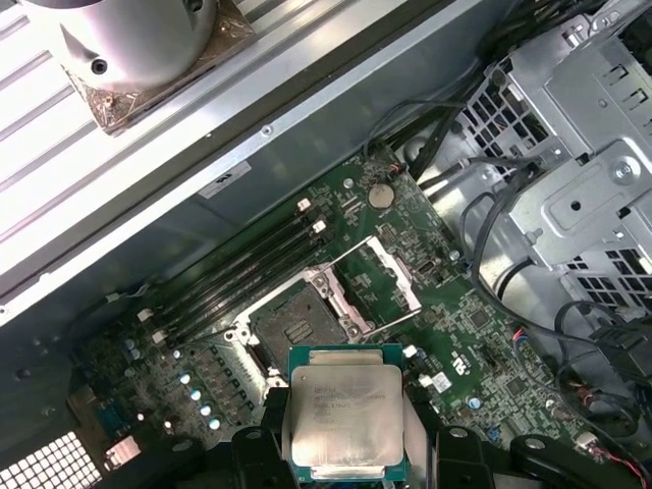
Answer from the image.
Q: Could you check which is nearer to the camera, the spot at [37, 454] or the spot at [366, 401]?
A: The spot at [366, 401]
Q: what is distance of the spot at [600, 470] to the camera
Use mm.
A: Around 96 millimetres
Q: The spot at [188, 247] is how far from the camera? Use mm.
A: Around 289 millimetres
